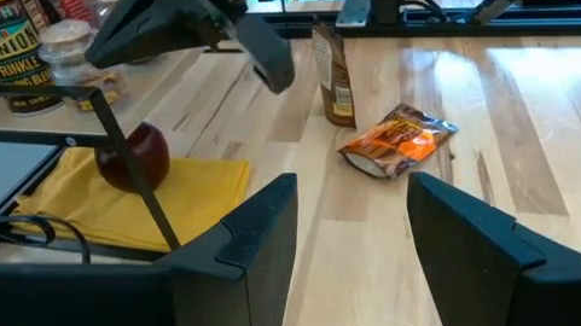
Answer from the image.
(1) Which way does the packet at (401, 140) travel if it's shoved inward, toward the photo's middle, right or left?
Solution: left
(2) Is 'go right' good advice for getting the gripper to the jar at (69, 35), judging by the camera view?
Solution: no
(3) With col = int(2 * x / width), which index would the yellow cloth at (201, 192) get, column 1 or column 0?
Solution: column 0
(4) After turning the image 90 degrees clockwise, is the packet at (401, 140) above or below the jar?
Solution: below
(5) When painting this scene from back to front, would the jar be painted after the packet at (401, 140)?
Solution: yes
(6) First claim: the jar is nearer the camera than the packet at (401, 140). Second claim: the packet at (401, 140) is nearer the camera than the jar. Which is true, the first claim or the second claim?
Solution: the first claim
